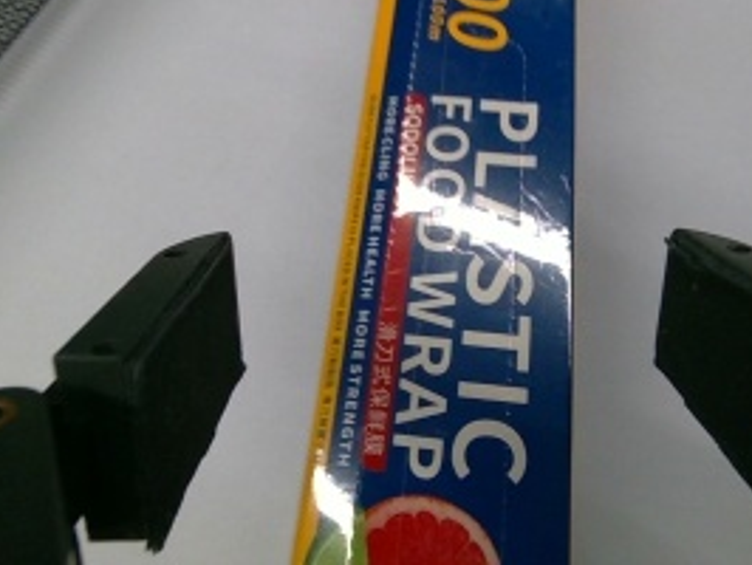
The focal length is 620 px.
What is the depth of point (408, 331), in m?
0.129
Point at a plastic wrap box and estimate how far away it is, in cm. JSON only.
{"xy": [465, 238], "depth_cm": 13.6}
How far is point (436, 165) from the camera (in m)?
0.143
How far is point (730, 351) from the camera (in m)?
0.082
